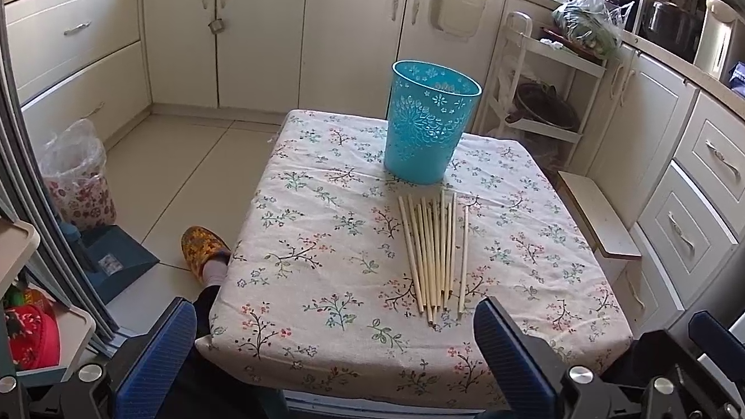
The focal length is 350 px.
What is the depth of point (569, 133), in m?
1.023
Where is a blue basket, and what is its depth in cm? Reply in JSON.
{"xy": [433, 103], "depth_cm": 41.8}
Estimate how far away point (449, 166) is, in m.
0.562
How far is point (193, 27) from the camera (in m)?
1.201
